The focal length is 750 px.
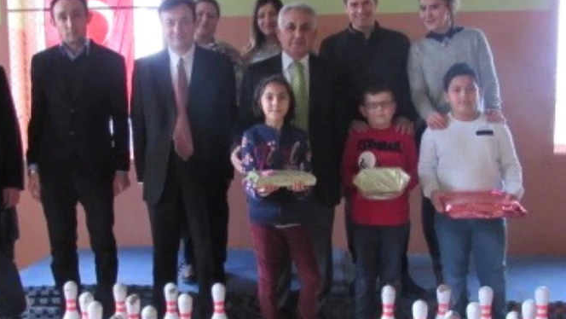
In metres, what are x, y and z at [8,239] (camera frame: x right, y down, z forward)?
(-0.99, 0.29, 2.66)

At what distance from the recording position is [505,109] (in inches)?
136

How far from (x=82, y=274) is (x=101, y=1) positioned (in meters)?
1.31

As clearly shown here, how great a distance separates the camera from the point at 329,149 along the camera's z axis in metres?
2.43

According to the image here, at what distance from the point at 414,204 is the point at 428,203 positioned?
27.2 inches

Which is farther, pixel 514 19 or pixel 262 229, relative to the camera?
pixel 514 19

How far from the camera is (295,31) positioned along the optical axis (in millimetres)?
2396

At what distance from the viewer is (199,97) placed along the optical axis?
97.9 inches

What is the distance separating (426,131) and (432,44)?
1.03 ft

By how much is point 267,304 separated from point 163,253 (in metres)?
0.40

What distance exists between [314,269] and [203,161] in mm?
511

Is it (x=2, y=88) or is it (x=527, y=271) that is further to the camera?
(x=527, y=271)

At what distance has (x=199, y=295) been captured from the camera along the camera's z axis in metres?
2.62

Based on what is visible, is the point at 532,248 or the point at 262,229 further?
the point at 532,248

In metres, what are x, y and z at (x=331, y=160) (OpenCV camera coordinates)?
(0.15, 0.00, 2.43)

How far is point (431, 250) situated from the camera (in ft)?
9.37

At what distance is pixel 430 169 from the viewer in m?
2.51

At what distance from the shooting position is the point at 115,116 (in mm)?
2617

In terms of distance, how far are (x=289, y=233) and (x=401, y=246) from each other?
16.1 inches

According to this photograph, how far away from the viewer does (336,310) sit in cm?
279

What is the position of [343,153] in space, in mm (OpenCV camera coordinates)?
(199, -20, 2510)
